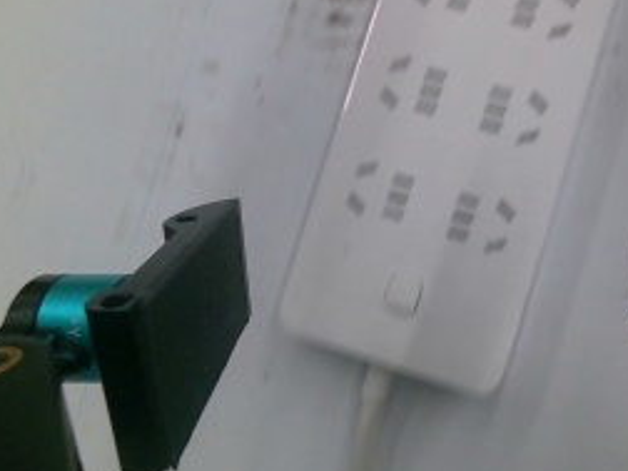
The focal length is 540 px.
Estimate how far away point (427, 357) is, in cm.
19.5
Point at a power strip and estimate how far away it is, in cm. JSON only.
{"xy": [422, 245], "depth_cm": 19.8}
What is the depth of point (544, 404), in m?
0.22
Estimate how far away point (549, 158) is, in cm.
19.8
